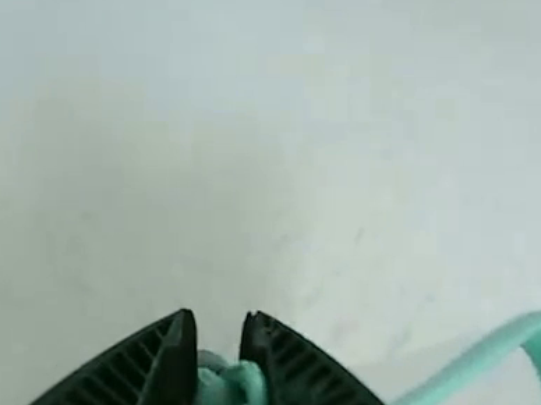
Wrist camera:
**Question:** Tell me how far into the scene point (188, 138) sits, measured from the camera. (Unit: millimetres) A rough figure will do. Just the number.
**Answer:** 353

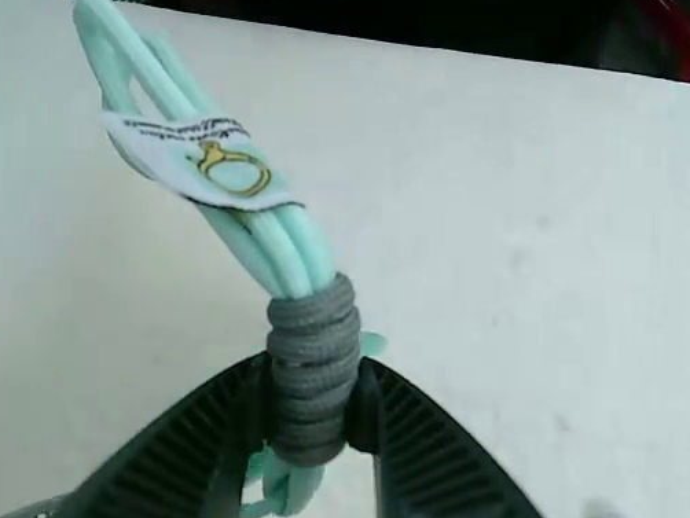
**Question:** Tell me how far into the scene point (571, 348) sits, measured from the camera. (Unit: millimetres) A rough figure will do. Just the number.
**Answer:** 361

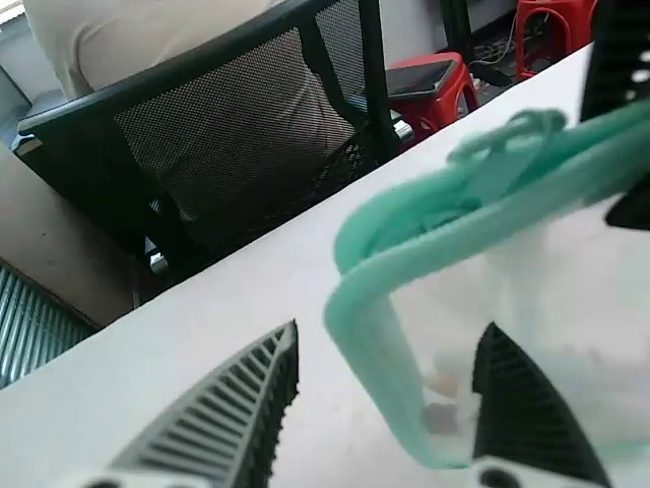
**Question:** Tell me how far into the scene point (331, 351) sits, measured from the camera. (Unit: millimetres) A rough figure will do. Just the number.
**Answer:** 362

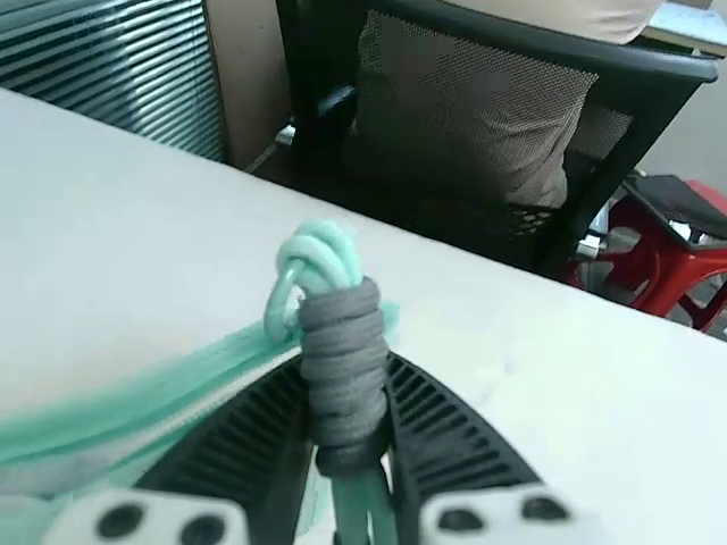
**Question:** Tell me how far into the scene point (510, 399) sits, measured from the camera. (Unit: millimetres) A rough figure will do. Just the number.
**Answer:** 384

